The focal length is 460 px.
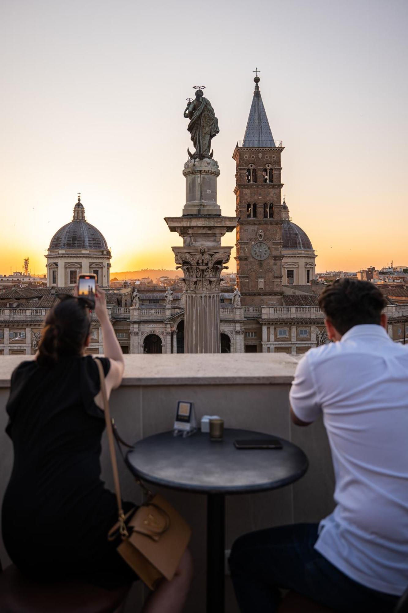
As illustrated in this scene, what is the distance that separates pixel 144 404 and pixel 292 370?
2.63ft

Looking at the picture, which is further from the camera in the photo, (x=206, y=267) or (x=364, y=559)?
(x=206, y=267)

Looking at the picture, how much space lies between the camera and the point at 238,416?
2.29 m

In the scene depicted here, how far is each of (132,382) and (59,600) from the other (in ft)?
3.17

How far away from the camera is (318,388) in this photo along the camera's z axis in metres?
1.59

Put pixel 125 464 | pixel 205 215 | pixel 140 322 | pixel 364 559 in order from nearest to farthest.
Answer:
pixel 364 559 → pixel 125 464 → pixel 205 215 → pixel 140 322

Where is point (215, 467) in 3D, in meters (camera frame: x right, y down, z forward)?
(0.04, 0.60, 1.69)

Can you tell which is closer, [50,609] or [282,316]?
[50,609]

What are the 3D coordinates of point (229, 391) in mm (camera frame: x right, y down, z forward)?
(128, 429, 2291)

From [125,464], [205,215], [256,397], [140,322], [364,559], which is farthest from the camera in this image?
[140,322]

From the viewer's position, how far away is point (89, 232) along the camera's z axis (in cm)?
6166

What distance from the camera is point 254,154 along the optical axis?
4284 cm

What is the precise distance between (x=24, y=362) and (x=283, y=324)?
35093mm

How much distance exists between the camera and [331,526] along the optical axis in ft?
4.91

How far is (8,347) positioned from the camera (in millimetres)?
34250

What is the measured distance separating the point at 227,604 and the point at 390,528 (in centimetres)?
131

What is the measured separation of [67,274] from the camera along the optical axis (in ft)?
195

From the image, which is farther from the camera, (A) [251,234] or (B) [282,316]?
(A) [251,234]

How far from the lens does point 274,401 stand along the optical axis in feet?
7.54

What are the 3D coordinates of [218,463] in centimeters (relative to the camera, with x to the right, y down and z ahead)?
(5, 60, 173)

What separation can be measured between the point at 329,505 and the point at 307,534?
0.70m

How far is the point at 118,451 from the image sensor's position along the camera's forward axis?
228 centimetres

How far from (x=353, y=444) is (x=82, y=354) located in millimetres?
1052
